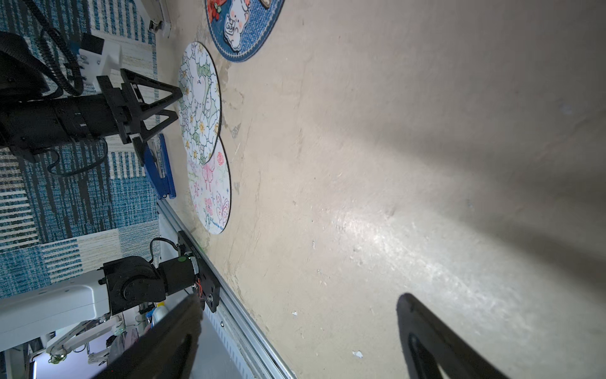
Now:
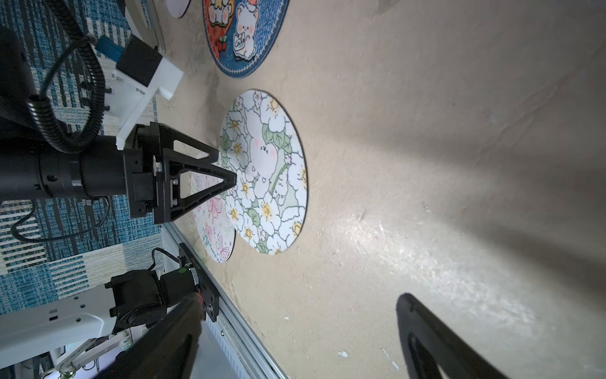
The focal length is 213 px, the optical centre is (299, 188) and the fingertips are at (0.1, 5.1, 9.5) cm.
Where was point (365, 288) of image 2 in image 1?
[389, 288]
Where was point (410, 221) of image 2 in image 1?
[449, 220]
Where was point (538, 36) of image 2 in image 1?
out of view
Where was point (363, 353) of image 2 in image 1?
[381, 355]
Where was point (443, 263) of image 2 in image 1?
[486, 267]
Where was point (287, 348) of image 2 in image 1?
[294, 344]
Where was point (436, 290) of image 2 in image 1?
[475, 294]
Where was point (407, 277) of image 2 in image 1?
[441, 279]
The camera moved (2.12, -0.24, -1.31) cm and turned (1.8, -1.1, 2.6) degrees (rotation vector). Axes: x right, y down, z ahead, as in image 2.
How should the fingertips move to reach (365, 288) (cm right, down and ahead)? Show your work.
In image 1: (389, 288)
Lens distortion: small
Corrected for the turn = (389, 288) rotated by (-1.8, 1.1, -2.6) degrees = (400, 293)
Shift in x = 400 - 365 = 35 px
Pixels from centre = 400 - 299 = 101 px
Depth = (focal length * move right - pixels from centre * move ahead) / shift = (213 * 2.12 - 101 * (-1.31)) / 35 = (451.56 - (-132.31)) / 35 = 583.87 / 35 = 16.7 cm
Right of the camera ≈ 5.2 cm
Down from the camera ≈ 7.3 cm
Offset = (right, down, depth) - fingertips = (5.2, 7.3, 16.7) - (0.1, 5.1, 9.5) = (5.1, 2.2, 7.2) cm
Between the fingers? no
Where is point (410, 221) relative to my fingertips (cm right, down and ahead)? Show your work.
In image 1: (449, 220)
Lens distortion: small
Corrected for the turn = (449, 220) rotated by (-1.8, 1.1, -2.6) degrees = (457, 220)
Shift in x = 457 - 410 = 47 px
Pixels from centre = 457 - 299 = 158 px
Depth = (focal length * move right - pixels from centre * move ahead) / shift = (213 * 2.12 - 158 * (-1.31)) / 47 = (451.56 - (-206.98)) / 47 = 658.54 / 47 = 14.0 cm
Right of the camera ≈ 7.3 cm
Down from the camera ≈ 2.0 cm
Offset = (right, down, depth) - fingertips = (7.3, 2.0, 14.0) - (0.1, 5.1, 9.5) = (7.2, -3.1, 4.5) cm
Between the fingers? no
